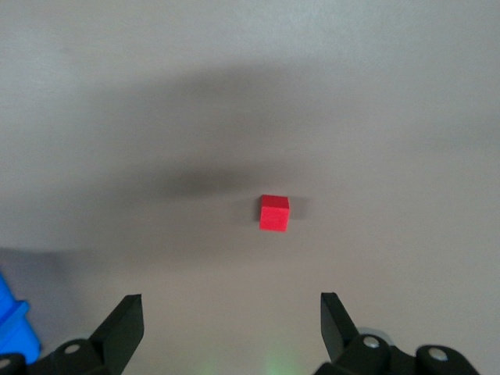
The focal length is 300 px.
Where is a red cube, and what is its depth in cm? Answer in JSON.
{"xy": [275, 210], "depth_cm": 38.4}
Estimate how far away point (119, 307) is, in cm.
13.4
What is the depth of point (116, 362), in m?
0.121
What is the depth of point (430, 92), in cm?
34.3
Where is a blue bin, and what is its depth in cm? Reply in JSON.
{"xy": [18, 337], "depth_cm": 51.0}
